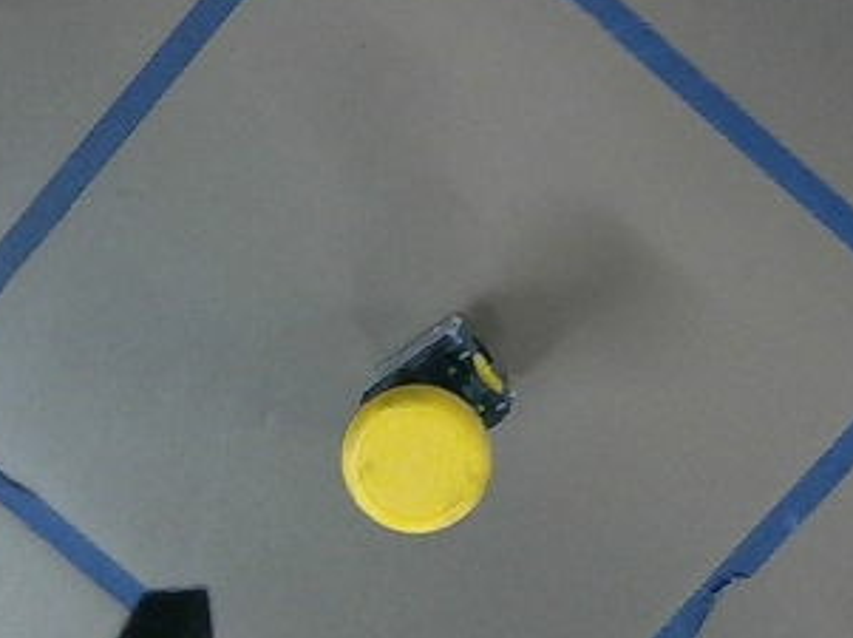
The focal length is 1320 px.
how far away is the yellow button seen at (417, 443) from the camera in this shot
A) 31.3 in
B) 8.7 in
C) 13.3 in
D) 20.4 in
C
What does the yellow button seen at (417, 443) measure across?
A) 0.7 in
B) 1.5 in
B
